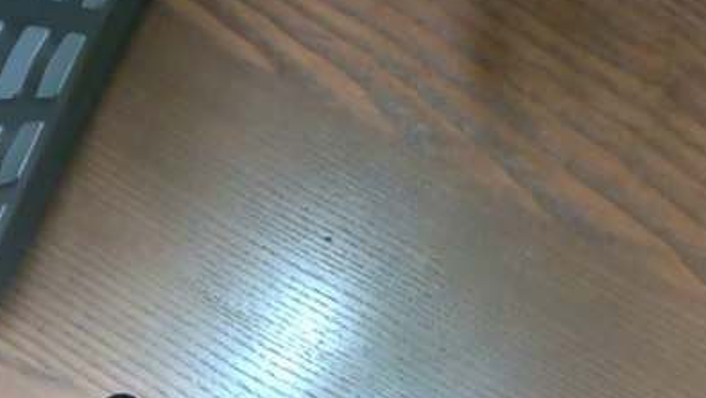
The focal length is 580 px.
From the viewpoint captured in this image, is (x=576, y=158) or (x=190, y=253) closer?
(x=576, y=158)

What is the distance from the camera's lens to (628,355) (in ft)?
0.807

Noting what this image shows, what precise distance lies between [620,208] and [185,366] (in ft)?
0.703

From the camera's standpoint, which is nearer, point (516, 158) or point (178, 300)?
point (516, 158)

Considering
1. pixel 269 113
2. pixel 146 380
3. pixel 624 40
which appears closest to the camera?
pixel 624 40

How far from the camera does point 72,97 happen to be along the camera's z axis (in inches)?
9.73

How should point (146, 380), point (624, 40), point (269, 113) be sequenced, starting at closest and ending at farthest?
point (624, 40) < point (269, 113) < point (146, 380)

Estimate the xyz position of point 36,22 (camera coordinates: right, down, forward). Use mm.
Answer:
(-97, -54, 194)

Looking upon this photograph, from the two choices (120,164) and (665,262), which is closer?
(665,262)

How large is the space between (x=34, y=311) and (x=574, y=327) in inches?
10.06

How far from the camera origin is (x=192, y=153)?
10.71 inches

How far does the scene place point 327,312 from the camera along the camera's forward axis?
0.269 m

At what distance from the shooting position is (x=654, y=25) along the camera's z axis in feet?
0.754

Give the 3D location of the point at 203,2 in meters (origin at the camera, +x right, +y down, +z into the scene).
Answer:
(-0.063, -0.084, 0.263)

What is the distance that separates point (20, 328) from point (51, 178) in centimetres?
8.1

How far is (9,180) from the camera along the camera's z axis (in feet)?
0.766

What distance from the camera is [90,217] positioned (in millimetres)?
285

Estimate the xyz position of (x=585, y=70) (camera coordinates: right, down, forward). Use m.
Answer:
(0.098, -0.054, 0.237)

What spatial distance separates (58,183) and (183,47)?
8.7 cm

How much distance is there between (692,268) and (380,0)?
0.177 metres

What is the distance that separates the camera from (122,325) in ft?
0.947

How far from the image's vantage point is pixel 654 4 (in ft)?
0.751

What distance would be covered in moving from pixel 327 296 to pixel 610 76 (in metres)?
0.157
